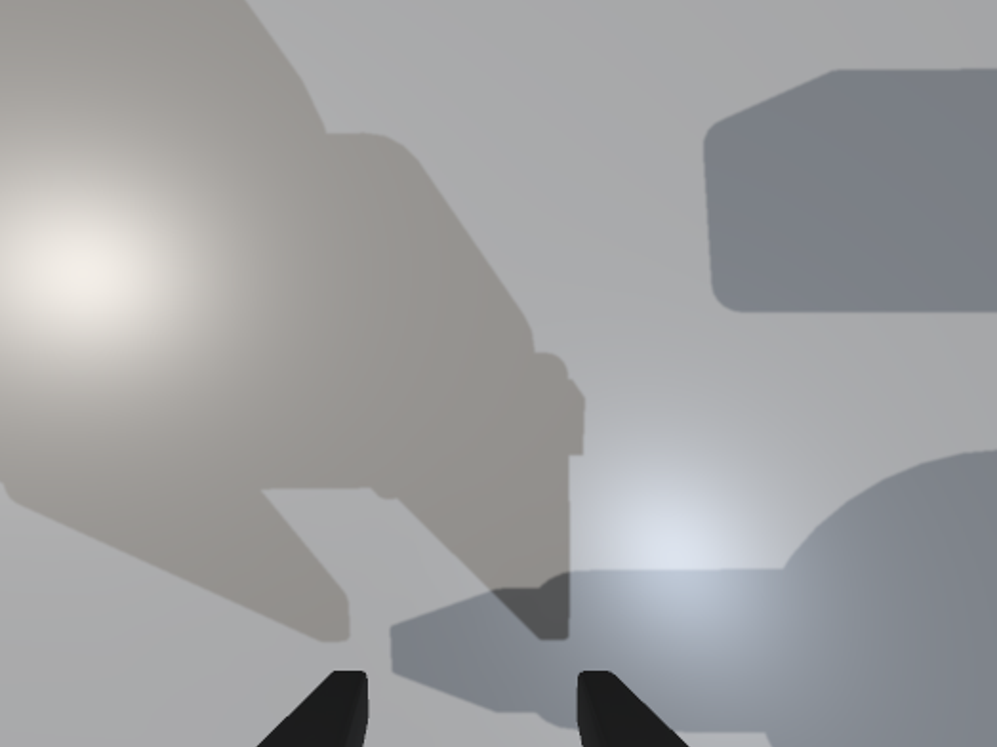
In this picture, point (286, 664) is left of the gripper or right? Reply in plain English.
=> Point (286, 664) is positioned to the gripper's left.
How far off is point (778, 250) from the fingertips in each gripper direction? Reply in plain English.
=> Your fingertips get to point (778, 250) if you move the hand 4.2 cm to the right, 6.2 cm up and 1.1 cm forward.
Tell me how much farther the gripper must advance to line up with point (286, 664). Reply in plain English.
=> The forward distance from the fingertips along the approach axis to point (286, 664) is 1.1 cm.
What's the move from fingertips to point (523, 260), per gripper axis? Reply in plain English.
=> Seen from the gripper's frame, the fingertips reach point (523, 260) by moving 0.7 cm to the right, 6.1 cm up and 1.1 cm forward.
